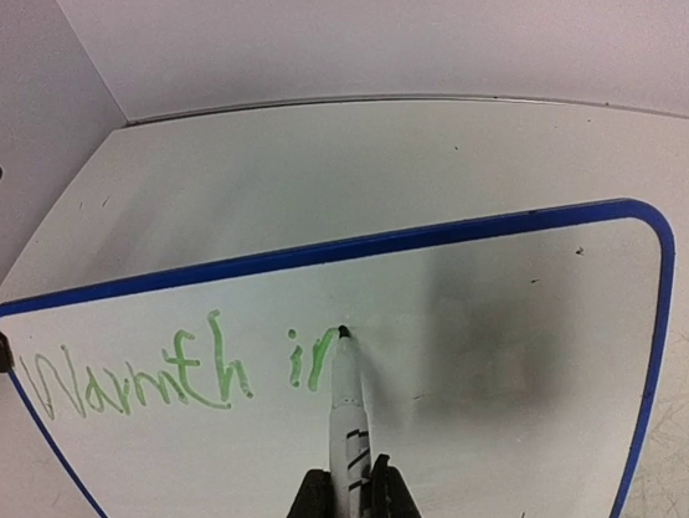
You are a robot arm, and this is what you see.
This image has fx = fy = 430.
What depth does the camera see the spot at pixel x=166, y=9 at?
551 millimeters
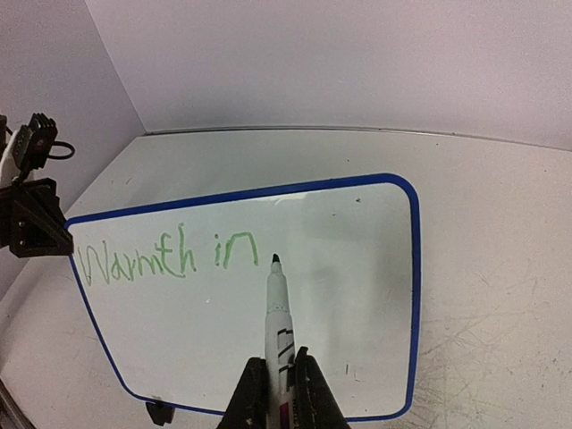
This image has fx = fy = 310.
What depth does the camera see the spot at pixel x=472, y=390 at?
230 millimeters
